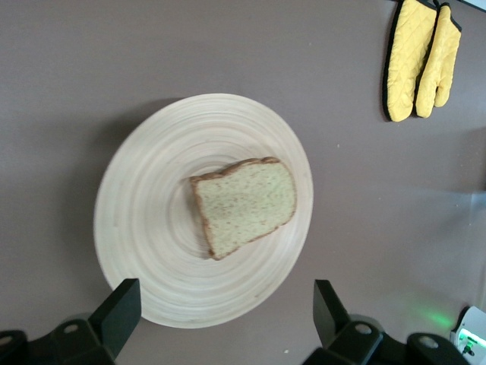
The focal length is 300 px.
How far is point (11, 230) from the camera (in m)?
0.288
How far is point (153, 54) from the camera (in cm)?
33.4
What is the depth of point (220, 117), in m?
0.359
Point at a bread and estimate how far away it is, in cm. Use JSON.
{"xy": [245, 204], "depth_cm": 39.8}
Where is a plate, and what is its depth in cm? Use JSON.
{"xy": [152, 229], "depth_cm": 35.2}
